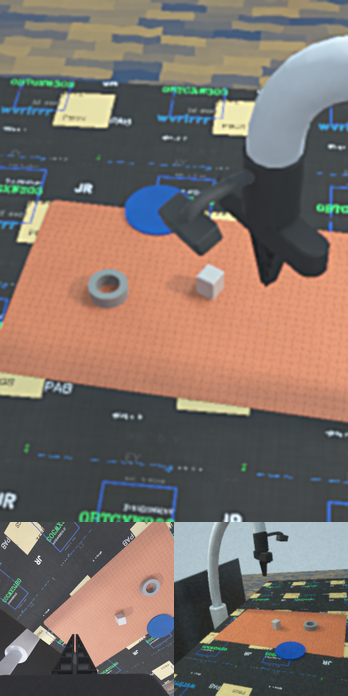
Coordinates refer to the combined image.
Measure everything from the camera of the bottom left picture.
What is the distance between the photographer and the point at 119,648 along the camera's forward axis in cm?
39.8

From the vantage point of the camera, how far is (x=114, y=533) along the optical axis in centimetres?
27.2

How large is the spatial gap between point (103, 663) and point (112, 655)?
58mm

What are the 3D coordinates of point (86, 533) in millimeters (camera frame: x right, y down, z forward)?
(-3, -214, 265)

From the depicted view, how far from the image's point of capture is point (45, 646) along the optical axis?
653 mm

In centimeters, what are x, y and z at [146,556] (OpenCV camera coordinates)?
(17.3, -15.7, 29.7)

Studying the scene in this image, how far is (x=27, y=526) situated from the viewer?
0.804ft

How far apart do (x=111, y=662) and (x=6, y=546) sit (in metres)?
0.564

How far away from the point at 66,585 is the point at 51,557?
94 mm

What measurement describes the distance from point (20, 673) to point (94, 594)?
509 millimetres

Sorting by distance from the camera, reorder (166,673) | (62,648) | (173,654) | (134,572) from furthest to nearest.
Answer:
(166,673) → (173,654) → (62,648) → (134,572)

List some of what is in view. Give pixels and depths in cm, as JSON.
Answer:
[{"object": "block", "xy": [120, 619], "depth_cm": 31.8}, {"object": "coaster", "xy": [160, 626], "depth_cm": 37.4}]

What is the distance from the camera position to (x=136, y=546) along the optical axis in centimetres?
28.6

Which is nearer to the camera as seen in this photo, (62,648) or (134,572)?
(134,572)

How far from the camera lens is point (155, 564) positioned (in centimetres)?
30.7

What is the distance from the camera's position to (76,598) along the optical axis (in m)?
0.318

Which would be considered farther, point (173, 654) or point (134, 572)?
point (173, 654)

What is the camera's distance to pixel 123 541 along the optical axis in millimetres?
280
